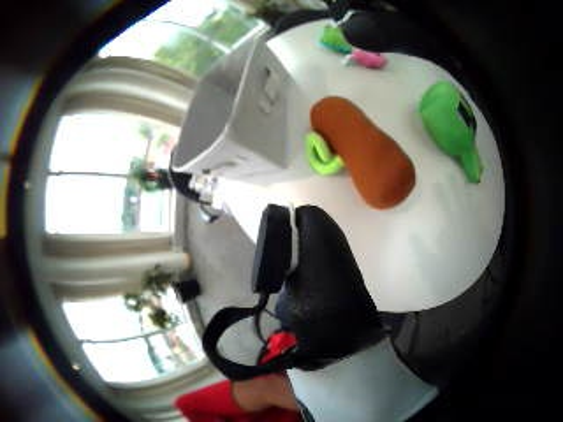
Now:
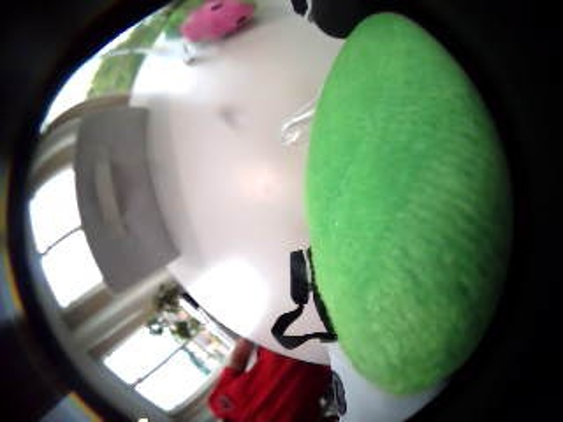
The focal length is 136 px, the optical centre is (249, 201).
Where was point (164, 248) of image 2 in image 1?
[280, 155]
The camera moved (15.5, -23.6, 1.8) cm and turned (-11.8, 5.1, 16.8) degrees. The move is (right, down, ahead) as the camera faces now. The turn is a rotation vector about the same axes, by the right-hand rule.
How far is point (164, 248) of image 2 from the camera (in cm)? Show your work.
In image 1: (280, 155)
Lens distortion: too large to triangulate
Estimated depth ≈ 21.3 cm
